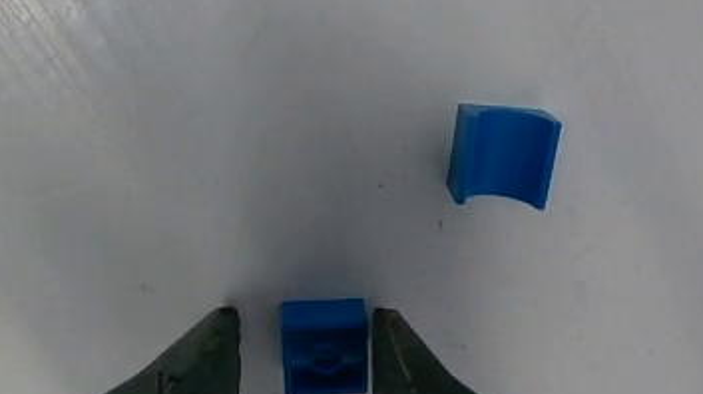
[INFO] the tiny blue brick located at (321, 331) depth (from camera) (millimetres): 144
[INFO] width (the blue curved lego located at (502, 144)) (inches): 0.7
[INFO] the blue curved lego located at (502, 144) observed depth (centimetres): 13.5
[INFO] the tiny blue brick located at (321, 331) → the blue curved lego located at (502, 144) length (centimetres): 4.7
